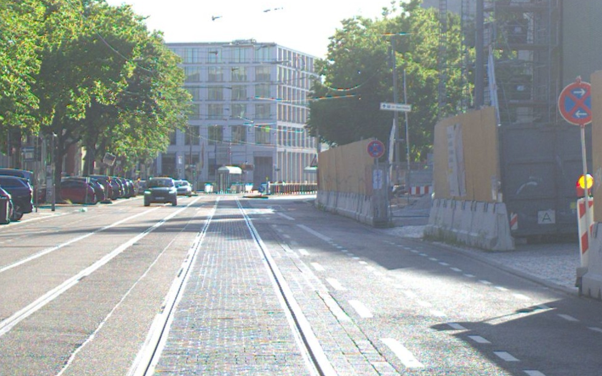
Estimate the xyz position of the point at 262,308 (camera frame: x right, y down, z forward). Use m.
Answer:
(-0.44, 1.39, 24.35)

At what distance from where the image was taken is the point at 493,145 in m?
47.1

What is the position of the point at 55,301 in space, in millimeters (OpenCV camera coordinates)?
(-2917, 1342, 24952)

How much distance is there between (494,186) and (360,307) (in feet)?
74.3

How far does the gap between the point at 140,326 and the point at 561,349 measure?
455 cm

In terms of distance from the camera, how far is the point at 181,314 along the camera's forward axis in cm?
2345

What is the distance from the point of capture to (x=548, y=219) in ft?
154

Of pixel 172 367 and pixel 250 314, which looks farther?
pixel 250 314

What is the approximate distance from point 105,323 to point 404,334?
326cm

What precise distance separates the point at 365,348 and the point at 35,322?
4155 millimetres

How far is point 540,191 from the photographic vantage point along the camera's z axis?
46963 millimetres

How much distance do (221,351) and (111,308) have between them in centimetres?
526

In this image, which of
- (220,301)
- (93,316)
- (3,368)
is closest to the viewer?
(3,368)

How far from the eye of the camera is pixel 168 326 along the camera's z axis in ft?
70.9

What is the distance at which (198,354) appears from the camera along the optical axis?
18.4m

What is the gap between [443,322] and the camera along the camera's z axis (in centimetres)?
2283

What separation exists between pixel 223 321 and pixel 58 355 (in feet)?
15.0

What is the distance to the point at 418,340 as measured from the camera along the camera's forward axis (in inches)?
791

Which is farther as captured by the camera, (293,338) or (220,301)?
(220,301)

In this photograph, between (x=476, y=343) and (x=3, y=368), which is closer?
(x=3, y=368)

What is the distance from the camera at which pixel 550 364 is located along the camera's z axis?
17767 millimetres

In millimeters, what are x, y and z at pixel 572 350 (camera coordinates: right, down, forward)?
(2477, 1474, 19246)

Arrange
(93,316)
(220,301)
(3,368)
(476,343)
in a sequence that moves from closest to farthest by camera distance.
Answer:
(3,368), (476,343), (93,316), (220,301)
